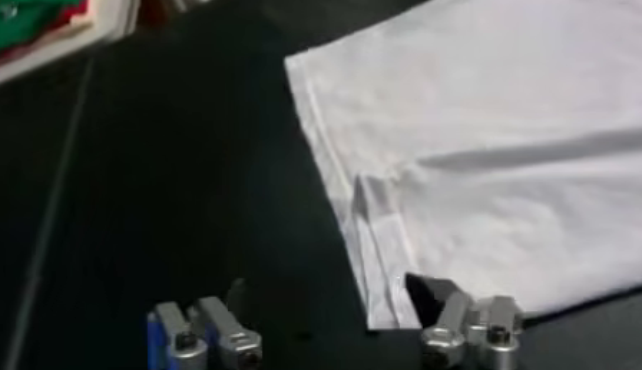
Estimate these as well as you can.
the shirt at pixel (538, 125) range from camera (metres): 0.329
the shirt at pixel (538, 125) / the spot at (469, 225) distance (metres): 0.091
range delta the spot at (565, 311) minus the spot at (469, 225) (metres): -0.044
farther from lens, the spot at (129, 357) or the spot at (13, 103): spot at (13, 103)
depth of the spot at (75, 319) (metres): 0.348
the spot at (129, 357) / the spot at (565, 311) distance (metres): 0.274
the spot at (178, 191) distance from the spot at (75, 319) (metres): 0.123
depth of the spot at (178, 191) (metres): 0.394
